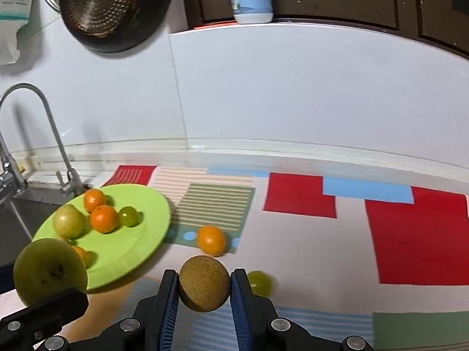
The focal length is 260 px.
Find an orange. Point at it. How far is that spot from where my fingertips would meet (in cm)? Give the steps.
Where the fingertips would meet: at (206, 278), depth ~ 12.9 cm
Orange: at (210, 239), depth ~ 28.1 cm
Ahead = object depth - fingertip depth = 28.1 - 12.9 = 15.2 cm
Right of the fingertips ~ 0.6 cm
Down from the fingertips ~ -0.1 cm
Distance = sqrt(ahead**2 + right**2 + down**2) = sqrt(15.2**2 + 0.6**2 + (-0.1)**2) = 15.2 cm
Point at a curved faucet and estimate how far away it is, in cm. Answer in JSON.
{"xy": [72, 185], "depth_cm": 45.7}
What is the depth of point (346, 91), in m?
0.299
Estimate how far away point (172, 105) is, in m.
0.408
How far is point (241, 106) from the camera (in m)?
0.372
